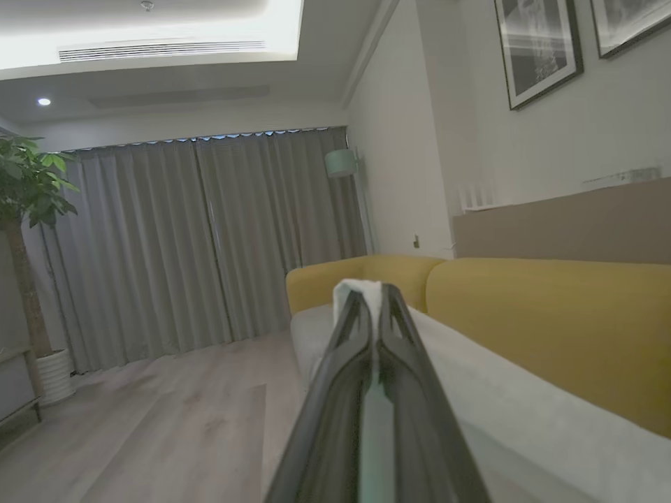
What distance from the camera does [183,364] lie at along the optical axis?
3.059 metres

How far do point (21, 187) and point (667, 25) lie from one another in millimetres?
3593

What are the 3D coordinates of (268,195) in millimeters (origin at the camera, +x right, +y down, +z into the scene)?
(-686, -579, 3645)

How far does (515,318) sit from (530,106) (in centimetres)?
111.3

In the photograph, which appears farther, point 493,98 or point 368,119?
point 368,119

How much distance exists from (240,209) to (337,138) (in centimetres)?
128.6

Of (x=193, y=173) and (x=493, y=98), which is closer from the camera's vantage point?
(x=493, y=98)

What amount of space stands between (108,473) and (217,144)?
114.30 inches

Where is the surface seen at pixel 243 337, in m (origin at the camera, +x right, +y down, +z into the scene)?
(-0.941, 0.894, 3.600)

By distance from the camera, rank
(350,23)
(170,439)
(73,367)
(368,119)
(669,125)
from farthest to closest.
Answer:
(73,367) > (368,119) > (350,23) > (170,439) > (669,125)

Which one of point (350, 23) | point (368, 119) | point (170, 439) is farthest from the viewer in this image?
point (368, 119)

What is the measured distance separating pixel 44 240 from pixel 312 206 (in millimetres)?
2500

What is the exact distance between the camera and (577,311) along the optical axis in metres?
0.756

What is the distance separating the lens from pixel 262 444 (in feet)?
5.020

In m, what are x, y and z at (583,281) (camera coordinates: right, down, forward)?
(0.623, 0.075, 0.785)

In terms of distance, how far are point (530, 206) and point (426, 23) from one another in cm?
128.7

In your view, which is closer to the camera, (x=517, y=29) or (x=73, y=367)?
(x=517, y=29)

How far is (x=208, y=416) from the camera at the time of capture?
6.303ft

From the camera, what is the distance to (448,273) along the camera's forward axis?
1.467m

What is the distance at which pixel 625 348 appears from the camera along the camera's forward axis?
0.635 metres

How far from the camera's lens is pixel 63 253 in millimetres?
3373

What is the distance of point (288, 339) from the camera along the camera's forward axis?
126.44 inches

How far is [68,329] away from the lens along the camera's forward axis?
3376mm
